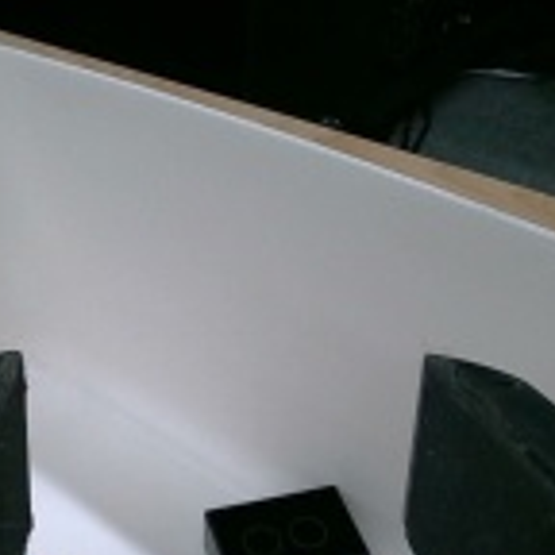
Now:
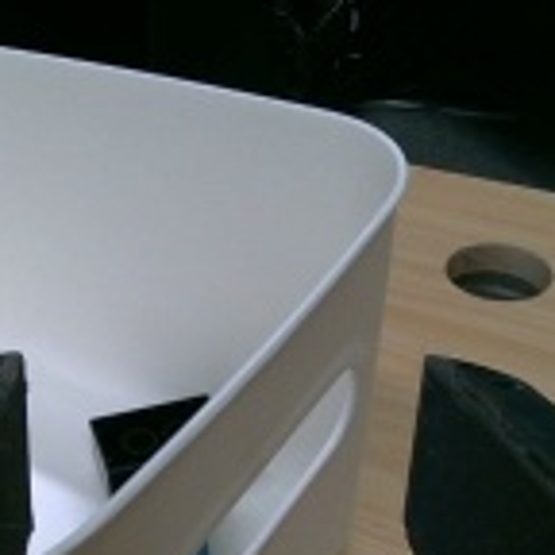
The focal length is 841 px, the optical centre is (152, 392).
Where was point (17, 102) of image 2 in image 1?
[159, 150]
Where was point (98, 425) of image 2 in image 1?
[213, 518]
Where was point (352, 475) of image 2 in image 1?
out of view
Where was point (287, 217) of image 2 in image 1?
[480, 338]
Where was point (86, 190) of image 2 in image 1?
[228, 256]
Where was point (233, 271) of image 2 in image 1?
[397, 377]
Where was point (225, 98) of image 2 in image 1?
[425, 194]
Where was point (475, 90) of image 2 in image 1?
out of view
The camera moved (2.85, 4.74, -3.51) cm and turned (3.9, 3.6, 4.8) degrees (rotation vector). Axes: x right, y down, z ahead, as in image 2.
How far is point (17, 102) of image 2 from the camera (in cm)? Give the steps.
Same point in image 1: (159, 150)
Lens distortion: small
With the camera's turn undone = (159, 150) rotated by (-3.9, -3.6, -4.8) degrees = (89, 213)
Shift in y = 213 − 102 = 111 px
Pixels from centre = 213 − 392 = -179 px
Depth = (focal length × move down − pixels from centre × move ahead) ÷ shift = (841 × 4.74 − (-179) × (-3.51)) ÷ 111 = (3986.34 − 628.29) ÷ 111 = 3358.05 ÷ 111 = 30.3 cm
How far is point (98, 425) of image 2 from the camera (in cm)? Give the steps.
Same point in image 1: (213, 518)
Lens distortion: small
With the camera's turn undone = (213, 518) rotated by (-3.9, -3.6, -4.8) degrees = (173, 573)
Shift in y = 573 − 425 = 148 px
Pixels from centre = 573 − 392 = 181 px
Depth = (focal length × move down − pixels from centre × move ahead) ÷ shift = (841 × 4.74 − 181 × (-3.51)) ÷ 148 = (3986.34 − (-635.31)) ÷ 148 = 4621.65 ÷ 148 = 31.2 cm
